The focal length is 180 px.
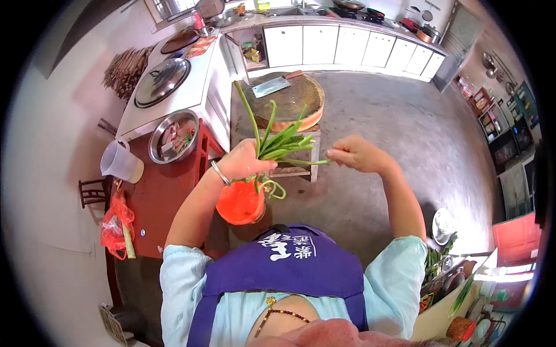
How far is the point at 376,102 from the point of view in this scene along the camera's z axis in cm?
170.6

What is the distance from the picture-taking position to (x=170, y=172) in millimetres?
863

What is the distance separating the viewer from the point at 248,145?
33.0cm

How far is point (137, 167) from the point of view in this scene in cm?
84.9

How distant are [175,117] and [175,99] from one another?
0.389ft

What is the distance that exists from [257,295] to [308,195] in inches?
48.28

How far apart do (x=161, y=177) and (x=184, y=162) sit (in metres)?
0.166

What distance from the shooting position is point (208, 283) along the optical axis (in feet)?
0.768

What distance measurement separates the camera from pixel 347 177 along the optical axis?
1.486 m

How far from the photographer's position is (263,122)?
82.2 cm

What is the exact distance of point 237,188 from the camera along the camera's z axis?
46.20 inches

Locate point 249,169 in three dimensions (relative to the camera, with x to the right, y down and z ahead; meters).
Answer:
(-0.048, -0.026, 0.330)

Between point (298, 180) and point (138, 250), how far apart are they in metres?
1.313

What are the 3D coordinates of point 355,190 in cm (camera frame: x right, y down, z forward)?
(72.0, 6.3, 148.5)

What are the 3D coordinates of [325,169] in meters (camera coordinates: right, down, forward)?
(0.411, -0.120, 1.415)

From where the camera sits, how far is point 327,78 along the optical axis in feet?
6.003

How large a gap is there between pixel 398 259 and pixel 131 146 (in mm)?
1550
